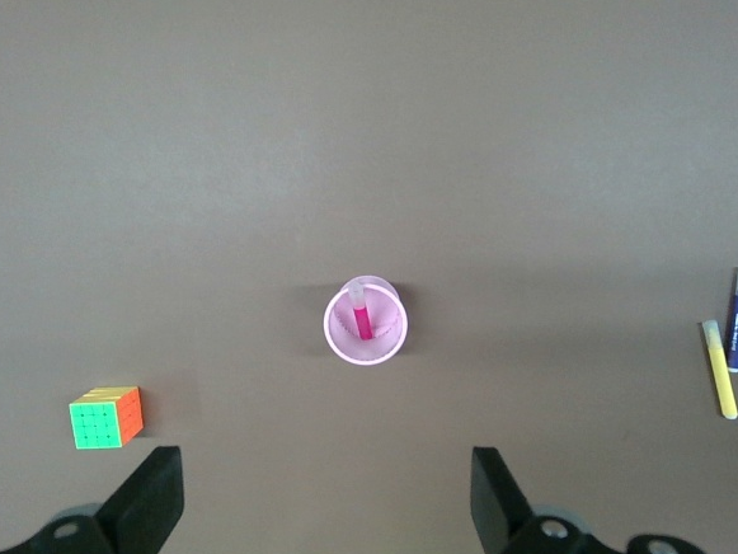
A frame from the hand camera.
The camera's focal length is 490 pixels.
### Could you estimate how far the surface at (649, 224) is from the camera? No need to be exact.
603 millimetres.

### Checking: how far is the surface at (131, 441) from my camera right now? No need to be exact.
About 659 millimetres from the camera.

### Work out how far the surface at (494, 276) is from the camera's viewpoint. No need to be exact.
That's 617 millimetres.

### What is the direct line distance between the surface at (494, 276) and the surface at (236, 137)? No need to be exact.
Roughly 362 millimetres in a straight line.

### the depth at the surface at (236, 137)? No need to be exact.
About 607 millimetres from the camera.

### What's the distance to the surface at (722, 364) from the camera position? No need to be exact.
Around 608 millimetres.

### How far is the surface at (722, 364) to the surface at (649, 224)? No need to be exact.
Straight line: 196 millimetres.

